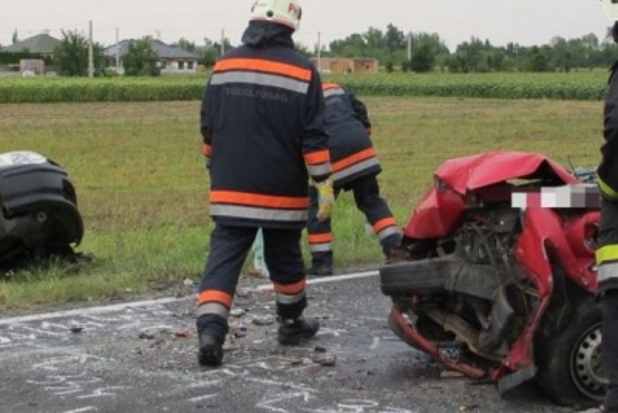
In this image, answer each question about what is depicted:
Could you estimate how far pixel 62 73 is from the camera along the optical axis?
243 ft

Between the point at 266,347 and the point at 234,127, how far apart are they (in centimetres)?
123

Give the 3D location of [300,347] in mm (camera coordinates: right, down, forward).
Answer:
(-46, 773, 7055)

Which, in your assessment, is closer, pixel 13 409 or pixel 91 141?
pixel 13 409

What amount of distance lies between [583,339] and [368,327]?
2156 millimetres

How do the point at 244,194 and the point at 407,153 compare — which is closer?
the point at 244,194

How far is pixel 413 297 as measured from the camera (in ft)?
20.7

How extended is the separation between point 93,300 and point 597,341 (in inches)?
154

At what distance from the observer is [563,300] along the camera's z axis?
5.63 m

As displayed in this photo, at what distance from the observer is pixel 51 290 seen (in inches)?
337

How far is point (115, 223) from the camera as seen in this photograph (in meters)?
13.9

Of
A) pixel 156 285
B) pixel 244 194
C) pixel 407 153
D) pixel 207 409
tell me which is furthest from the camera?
pixel 407 153

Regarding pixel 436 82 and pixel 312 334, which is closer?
pixel 312 334

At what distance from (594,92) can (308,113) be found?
5154 cm

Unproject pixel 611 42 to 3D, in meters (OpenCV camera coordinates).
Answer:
(1.17, -0.64, 4.90)

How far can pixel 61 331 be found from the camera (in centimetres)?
749

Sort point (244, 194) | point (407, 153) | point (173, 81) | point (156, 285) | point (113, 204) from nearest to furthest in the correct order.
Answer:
1. point (244, 194)
2. point (156, 285)
3. point (113, 204)
4. point (407, 153)
5. point (173, 81)

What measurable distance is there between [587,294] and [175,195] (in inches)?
466

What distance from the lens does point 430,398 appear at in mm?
5918

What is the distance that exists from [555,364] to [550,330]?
0.50ft

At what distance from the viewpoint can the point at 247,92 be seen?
677 centimetres

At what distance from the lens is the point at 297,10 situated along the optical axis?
6.92 metres

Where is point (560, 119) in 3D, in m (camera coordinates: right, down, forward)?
(7.55, -2.60, 38.05)
